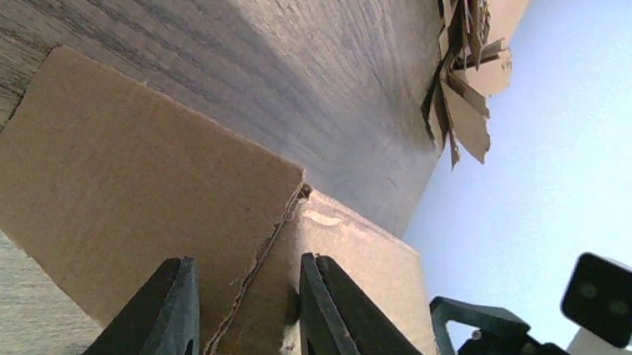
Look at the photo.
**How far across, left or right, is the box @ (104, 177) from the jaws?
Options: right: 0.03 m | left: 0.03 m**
left: 0.03 m

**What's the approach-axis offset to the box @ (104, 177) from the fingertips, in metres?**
0.03 m

